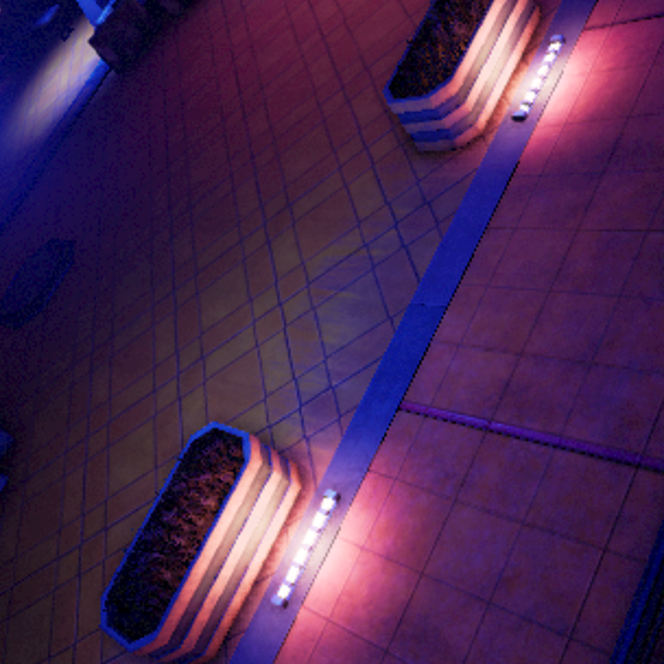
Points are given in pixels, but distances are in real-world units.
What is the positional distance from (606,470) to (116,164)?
12.5 metres

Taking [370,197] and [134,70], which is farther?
[134,70]

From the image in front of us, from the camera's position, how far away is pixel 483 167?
8.13m

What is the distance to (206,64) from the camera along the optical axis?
15.0m

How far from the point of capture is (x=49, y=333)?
41.7 ft

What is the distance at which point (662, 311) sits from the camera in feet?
18.9

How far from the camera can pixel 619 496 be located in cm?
506

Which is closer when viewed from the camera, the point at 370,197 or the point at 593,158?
the point at 593,158

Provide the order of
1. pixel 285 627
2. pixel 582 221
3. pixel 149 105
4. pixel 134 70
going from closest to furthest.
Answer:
pixel 285 627, pixel 582 221, pixel 149 105, pixel 134 70

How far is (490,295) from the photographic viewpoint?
701 centimetres

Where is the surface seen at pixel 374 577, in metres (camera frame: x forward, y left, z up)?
(5.95, -0.39, -2.20)

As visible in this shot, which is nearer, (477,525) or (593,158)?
(477,525)

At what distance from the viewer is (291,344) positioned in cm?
848

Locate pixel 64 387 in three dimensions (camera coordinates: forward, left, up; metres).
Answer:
(11.31, 4.16, -0.96)

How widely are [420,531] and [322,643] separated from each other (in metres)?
1.32

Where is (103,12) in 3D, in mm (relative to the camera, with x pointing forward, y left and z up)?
(20025, 5802, 8088)

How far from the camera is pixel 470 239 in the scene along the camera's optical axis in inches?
299

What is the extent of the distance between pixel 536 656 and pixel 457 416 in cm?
231

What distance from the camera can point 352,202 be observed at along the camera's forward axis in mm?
9333

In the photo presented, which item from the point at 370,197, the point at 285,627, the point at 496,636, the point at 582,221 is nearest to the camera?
the point at 496,636

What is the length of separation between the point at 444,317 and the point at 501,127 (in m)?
2.57

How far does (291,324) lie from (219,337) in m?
1.28

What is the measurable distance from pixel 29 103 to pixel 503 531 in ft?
67.2
